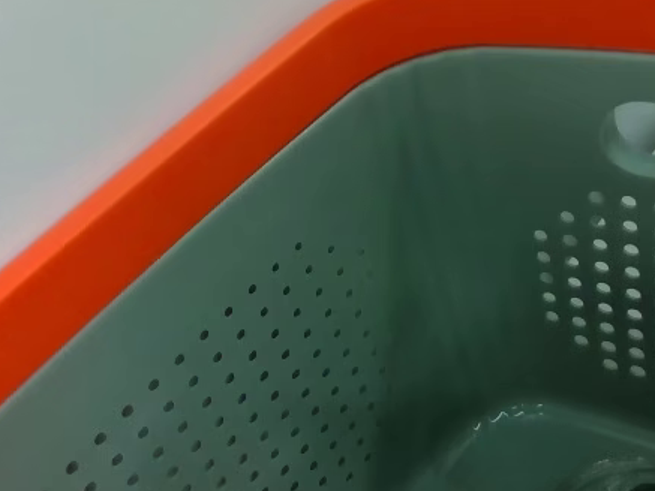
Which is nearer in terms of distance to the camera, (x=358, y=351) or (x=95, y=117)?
(x=95, y=117)

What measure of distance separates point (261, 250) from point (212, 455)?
0.06 meters

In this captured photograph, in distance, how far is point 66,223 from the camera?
22.1 centimetres

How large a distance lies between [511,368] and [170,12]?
0.19 metres

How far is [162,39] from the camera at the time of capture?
23.2cm

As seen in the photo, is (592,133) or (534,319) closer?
(592,133)

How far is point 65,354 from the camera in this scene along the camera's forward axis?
0.22 m

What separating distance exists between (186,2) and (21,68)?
4.7 cm

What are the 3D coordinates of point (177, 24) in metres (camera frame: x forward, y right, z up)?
(0.234, -0.038, 0.055)

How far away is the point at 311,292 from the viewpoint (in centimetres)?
28.1

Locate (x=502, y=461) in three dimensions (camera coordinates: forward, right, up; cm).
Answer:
(34.6, 6.7, -8.3)

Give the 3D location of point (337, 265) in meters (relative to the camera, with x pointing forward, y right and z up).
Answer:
(0.286, 0.003, -0.006)

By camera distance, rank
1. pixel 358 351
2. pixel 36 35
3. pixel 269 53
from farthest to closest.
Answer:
pixel 358 351 → pixel 269 53 → pixel 36 35

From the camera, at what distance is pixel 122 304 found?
0.760ft

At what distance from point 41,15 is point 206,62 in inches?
1.86

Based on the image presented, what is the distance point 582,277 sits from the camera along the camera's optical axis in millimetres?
298

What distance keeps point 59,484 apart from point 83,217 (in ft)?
0.23

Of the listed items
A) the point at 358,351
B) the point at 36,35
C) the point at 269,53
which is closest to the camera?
the point at 36,35

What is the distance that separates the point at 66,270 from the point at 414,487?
18.4cm

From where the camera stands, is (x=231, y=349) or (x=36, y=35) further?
(x=231, y=349)

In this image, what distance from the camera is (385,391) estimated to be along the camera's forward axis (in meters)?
0.33

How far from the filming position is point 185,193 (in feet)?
0.78

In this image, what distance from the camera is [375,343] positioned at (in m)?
0.31
